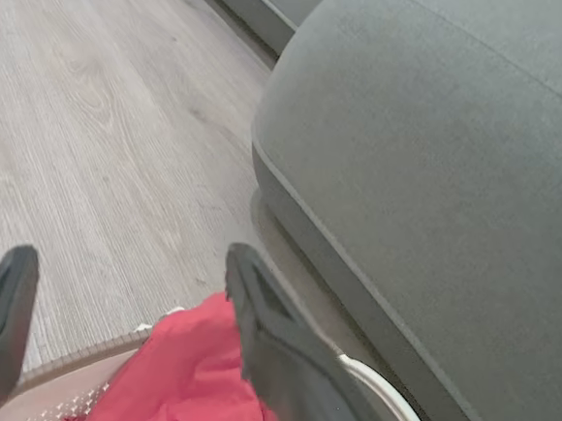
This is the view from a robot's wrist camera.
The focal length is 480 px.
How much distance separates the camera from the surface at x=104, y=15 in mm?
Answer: 913 mm.
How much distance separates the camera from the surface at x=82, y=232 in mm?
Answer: 548 mm.
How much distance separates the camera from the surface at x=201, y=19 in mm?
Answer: 1037 mm.
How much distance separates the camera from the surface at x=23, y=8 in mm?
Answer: 834 mm.
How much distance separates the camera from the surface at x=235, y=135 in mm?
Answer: 791 mm.
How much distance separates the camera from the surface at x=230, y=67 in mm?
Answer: 935 mm.
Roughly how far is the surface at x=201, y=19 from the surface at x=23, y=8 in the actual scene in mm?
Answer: 383 mm.
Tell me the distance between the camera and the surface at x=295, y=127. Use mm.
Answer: 539 mm.
